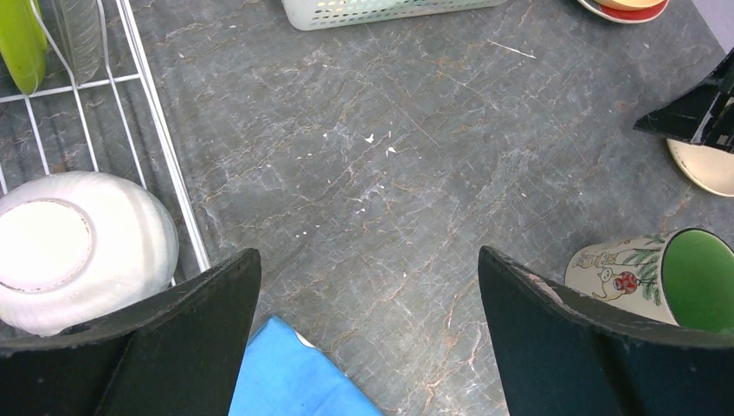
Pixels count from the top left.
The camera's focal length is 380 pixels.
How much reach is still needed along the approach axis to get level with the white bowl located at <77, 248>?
44 mm.
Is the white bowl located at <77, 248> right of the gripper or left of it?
Left.
